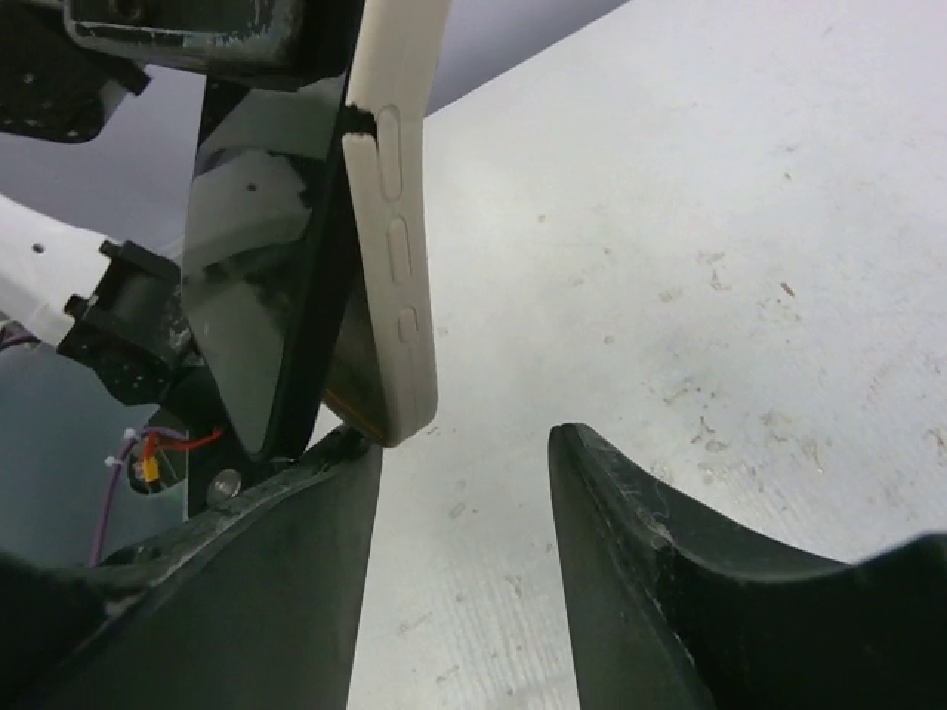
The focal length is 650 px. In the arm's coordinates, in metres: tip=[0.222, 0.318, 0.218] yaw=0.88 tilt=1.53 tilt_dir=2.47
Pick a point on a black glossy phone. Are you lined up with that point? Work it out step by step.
Black glossy phone: at (241, 281)
Spot straight below the gripper: (463, 432)
Gap right in the image: about -0.019 m
Gap up in the image: about 0.005 m
Image right, in the arm's axes = (cos(yaw), sin(yaw)) = (cos(0.88), sin(0.88)) = (0.637, 0.771)
Image up, in the arm's axes = (-sin(yaw), cos(yaw)) = (-0.771, 0.637)
Move = gap right * image right + gap up * image up = -0.019 * (0.637, 0.771) + 0.005 * (-0.771, 0.637) = (-0.016, -0.011) m
Target = tip + move = (0.222, 0.318) + (-0.016, -0.011) = (0.206, 0.307) m
Length of the move = sqrt((-0.016)^2 + (-0.011)^2) = 0.019 m
Lined up (within 0.02 m)? 0.019 < 0.02, so yes
